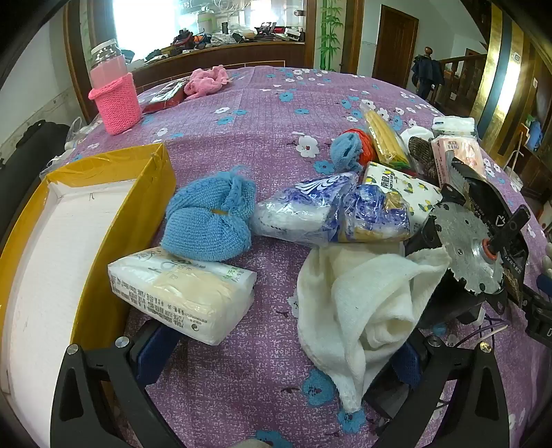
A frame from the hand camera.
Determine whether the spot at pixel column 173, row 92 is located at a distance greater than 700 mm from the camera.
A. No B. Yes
A
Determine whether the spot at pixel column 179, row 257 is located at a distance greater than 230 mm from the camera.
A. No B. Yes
A
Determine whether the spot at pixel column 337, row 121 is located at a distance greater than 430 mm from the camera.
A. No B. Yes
A
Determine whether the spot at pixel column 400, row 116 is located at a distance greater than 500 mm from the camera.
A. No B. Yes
A
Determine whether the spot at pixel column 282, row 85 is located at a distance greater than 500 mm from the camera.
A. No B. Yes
A
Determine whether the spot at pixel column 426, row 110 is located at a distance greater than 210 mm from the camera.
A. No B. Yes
B
